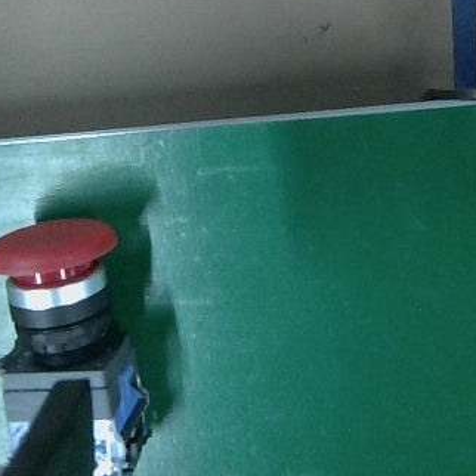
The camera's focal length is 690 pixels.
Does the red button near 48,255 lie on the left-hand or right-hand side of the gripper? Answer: left
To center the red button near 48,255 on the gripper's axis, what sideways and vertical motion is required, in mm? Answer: left 70 mm, then up 21 mm
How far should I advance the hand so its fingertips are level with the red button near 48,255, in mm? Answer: 42 mm
